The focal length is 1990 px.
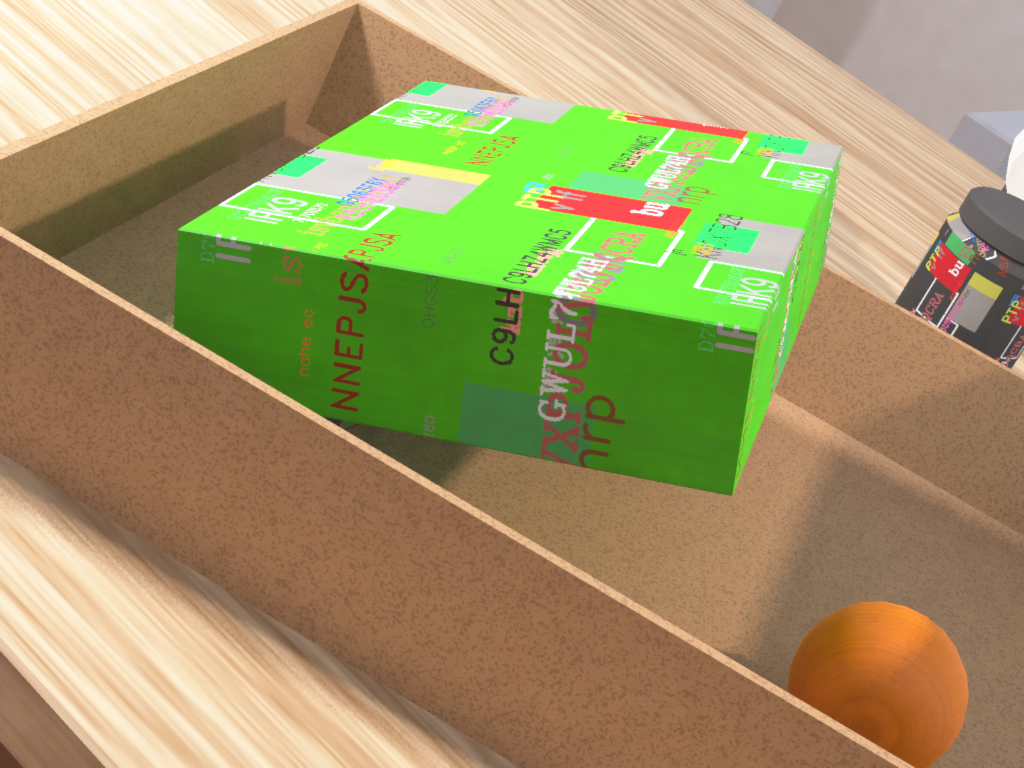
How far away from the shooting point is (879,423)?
3.317 feet

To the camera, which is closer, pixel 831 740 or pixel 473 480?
pixel 831 740

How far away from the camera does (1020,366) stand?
48.42 inches

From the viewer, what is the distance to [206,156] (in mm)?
925

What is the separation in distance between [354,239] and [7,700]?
0.637 feet

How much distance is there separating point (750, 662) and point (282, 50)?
37.2 cm

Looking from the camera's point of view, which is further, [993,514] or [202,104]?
[993,514]

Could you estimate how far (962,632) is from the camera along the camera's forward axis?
890 mm

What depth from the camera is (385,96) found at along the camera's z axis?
1.032m

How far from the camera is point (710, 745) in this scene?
2.122ft

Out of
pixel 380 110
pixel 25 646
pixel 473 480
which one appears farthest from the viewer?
pixel 380 110

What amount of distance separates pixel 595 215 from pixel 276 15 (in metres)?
0.484

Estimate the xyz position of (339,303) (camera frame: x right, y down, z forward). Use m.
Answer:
(-0.058, -0.027, 0.673)

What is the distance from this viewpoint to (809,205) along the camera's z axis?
2.619ft

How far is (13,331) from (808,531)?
0.393m

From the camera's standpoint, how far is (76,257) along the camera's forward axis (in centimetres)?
82.4

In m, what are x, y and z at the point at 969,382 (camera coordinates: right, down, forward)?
(0.228, -0.001, 0.990)

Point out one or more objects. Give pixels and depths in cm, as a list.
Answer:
- box (524, 279): 66.4 cm
